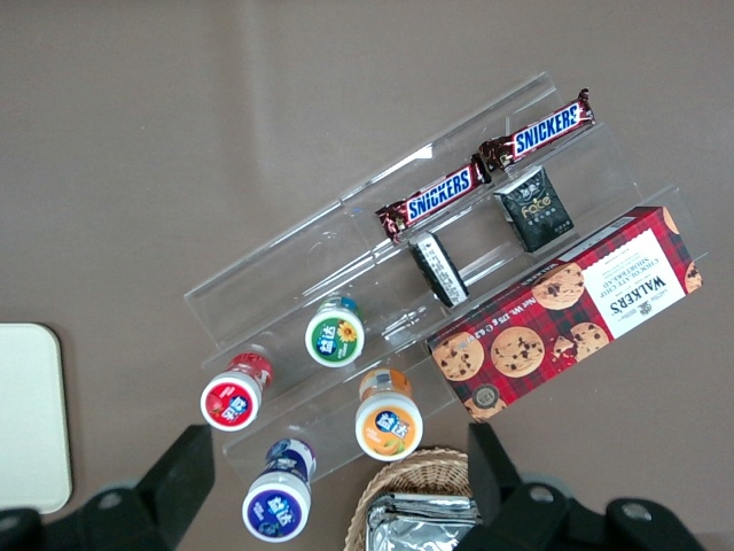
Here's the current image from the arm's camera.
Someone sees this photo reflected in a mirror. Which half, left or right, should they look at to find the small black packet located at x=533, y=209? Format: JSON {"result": "left"}
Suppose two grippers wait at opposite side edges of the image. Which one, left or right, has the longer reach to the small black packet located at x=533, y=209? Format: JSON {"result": "left"}
